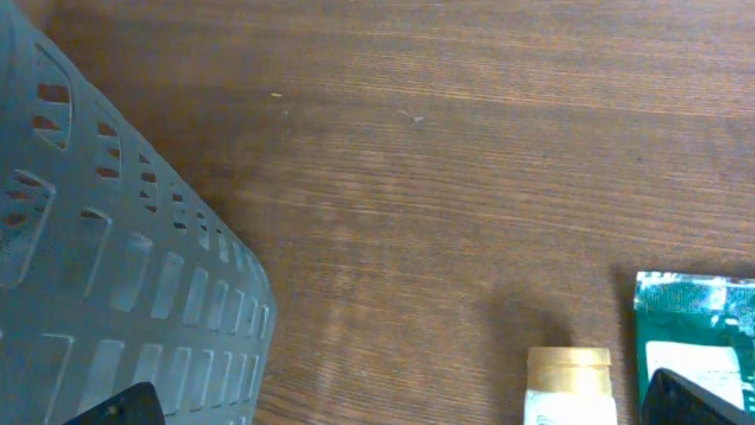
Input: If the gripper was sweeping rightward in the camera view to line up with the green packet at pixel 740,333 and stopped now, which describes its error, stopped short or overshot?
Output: stopped short
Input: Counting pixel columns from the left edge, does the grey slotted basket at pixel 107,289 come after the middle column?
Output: no
